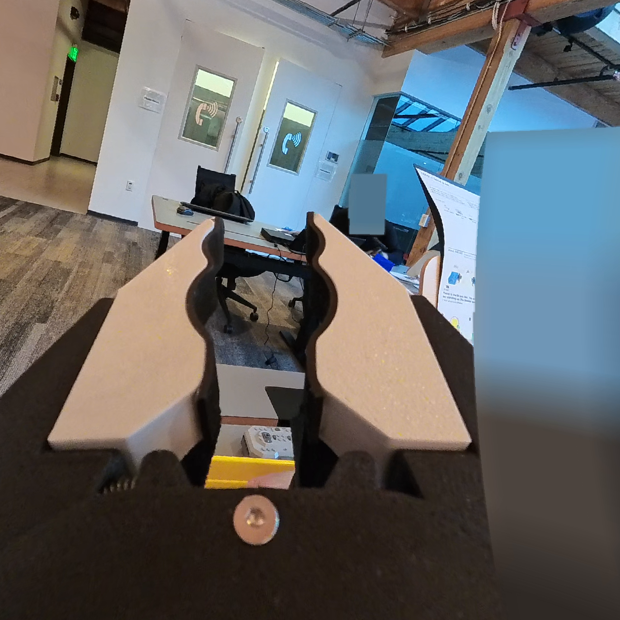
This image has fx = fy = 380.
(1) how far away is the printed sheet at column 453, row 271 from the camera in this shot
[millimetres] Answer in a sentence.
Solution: The distance from the camera to the printed sheet at column 453, row 271 is 777 mm.
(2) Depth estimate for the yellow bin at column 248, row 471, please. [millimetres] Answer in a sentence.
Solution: The yellow bin at column 248, row 471 appears at a camera distance of 452 mm.
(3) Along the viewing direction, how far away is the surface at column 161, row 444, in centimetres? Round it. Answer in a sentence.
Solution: The camera is separated from the surface at column 161, row 444 by 7 cm.
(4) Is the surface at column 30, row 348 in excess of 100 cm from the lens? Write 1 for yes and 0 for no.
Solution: 1
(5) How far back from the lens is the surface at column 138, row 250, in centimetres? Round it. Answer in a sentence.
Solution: The surface at column 138, row 250 has a depth from the camera of 351 cm.
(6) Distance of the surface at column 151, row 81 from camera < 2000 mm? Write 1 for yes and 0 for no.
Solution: 0
